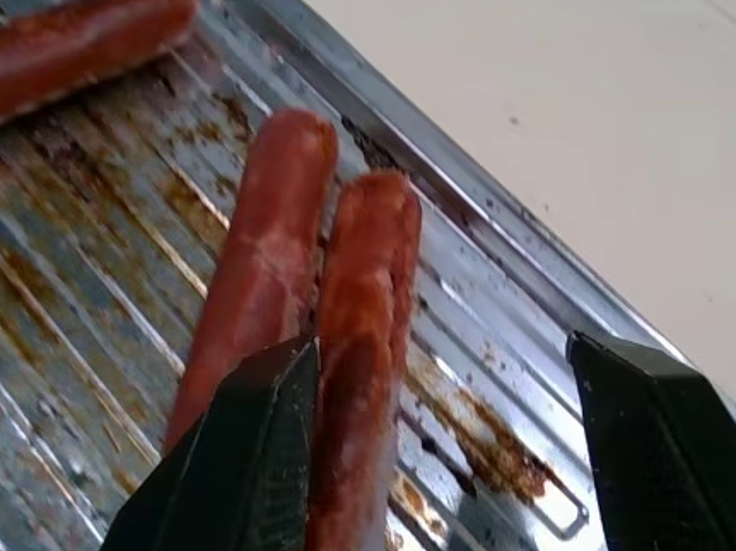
> camera distance: the surface at (58, 185) less than the surface at (234, 519)?
No
> quick q: the surface at (608, 386) farther from cam than the surface at (682, 497)?
Yes
> Checking: how far is the surface at (581, 52) from my camera right now? Give it in millimetres.
About 192 mm
> Estimate the camera's range to the surface at (463, 231). Give it in millimetres.
About 147 mm
> Determine the distance from the surface at (234, 519) to the surface at (58, 185). Give it in millimetres.
About 101 mm
> Compute the depth of the surface at (596, 459) in camera coordinates. Give it in millimetres.
About 105 mm
> What's the distance between the surface at (581, 52) and the surface at (608, 386)? Give it in millimetres.
About 129 mm
> Estimate the distance that separates the surface at (463, 231) and the surface at (682, 497). Give it in millimetres.
About 91 mm
